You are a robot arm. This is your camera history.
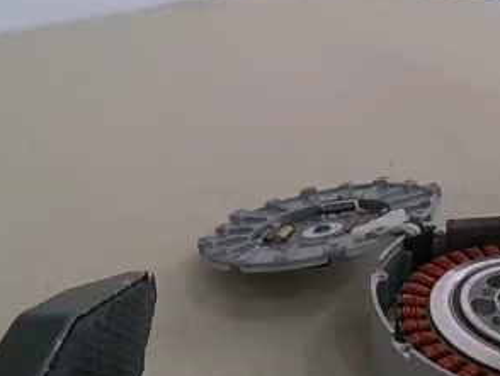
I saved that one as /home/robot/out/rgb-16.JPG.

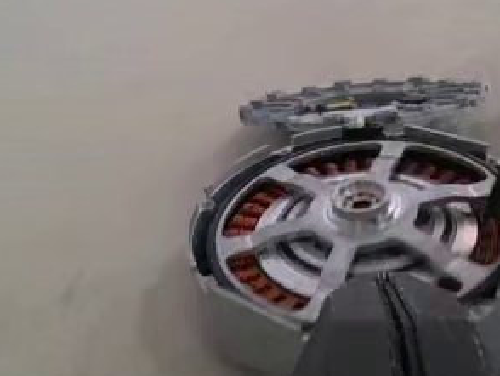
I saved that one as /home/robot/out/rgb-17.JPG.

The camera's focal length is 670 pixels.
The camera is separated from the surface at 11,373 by 18 cm.
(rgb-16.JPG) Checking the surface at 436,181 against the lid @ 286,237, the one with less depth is the lid @ 286,237.
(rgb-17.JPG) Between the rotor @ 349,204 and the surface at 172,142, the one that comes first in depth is the rotor @ 349,204.
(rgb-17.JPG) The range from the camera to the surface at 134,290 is 21 cm.
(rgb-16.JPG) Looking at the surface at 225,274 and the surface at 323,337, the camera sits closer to the surface at 323,337.
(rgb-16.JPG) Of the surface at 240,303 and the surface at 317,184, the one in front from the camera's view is the surface at 240,303.
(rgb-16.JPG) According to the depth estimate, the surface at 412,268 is 22 cm from the camera.
